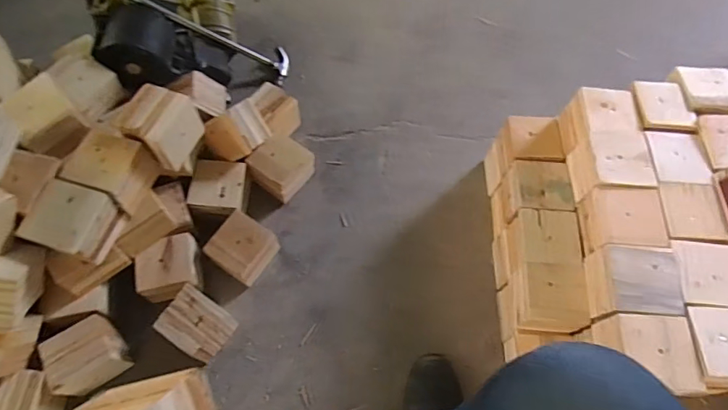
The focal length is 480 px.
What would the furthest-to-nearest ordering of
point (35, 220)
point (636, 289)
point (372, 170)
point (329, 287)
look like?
1. point (372, 170)
2. point (329, 287)
3. point (35, 220)
4. point (636, 289)

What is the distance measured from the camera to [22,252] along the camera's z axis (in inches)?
29.50

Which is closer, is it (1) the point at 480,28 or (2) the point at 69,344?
(2) the point at 69,344

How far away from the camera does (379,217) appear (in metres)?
0.974

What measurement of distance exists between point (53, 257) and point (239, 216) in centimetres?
30.4

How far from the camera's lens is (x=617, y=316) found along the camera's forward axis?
2.197ft

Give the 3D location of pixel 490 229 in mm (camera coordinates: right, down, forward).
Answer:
(250, 47, 962)

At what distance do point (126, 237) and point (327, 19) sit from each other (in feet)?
2.435

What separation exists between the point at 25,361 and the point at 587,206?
93.5 cm

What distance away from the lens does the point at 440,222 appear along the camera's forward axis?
0.973 m

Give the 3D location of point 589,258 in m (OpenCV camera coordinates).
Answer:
(0.351, 0.084, 0.764)

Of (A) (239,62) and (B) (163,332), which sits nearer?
(B) (163,332)

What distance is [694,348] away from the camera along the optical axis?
25.53 inches

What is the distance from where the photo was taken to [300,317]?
884 millimetres

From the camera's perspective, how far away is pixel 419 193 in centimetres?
100.2

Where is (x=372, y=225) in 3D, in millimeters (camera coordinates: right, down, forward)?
(17, 41, 966)

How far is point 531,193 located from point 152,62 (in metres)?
0.789

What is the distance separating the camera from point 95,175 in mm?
759

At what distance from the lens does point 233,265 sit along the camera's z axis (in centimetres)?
86.2

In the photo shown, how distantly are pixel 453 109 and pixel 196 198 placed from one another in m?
0.584

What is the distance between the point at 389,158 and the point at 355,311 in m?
0.339

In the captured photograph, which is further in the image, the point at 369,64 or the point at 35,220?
the point at 369,64

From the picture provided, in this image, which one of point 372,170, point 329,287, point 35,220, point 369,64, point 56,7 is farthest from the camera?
point 56,7
